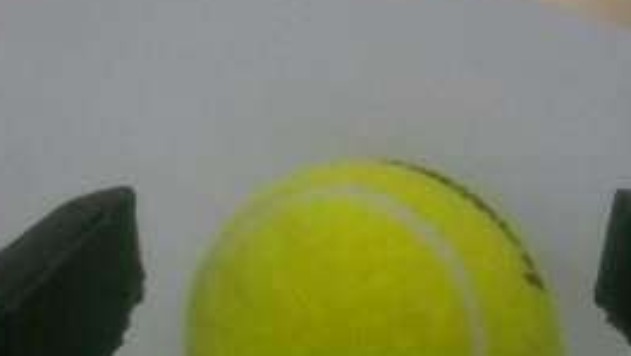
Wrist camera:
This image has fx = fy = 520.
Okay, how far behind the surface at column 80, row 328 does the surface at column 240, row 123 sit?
118 millimetres
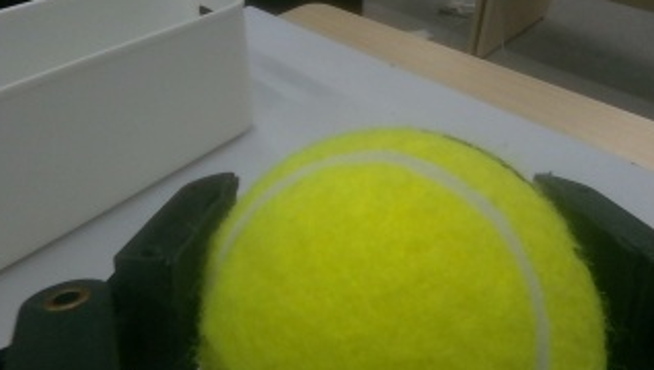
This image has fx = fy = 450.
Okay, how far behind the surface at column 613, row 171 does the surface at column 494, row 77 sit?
129 millimetres
